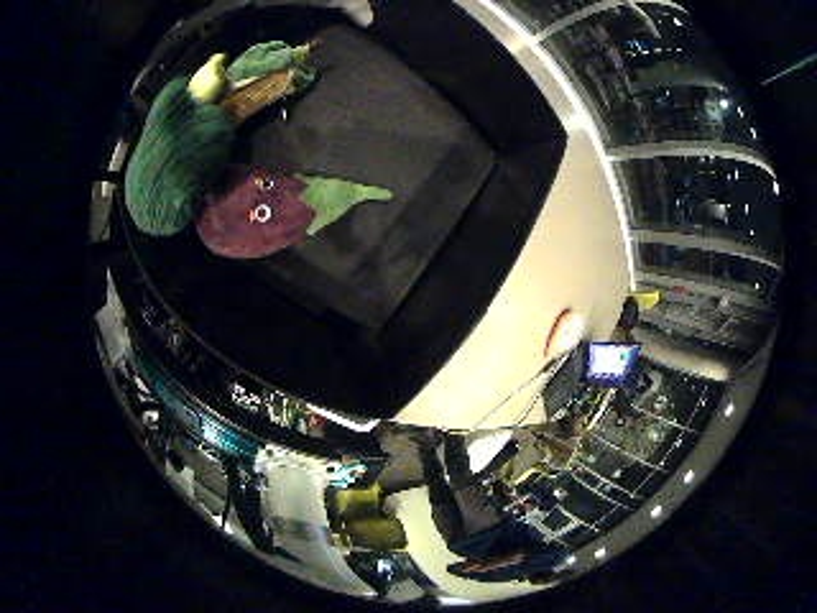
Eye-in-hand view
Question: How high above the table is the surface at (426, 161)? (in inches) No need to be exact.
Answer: About 0 inches

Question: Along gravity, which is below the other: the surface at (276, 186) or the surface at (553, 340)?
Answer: The surface at (553, 340)

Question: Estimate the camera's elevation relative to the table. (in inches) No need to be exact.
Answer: About 10 inches

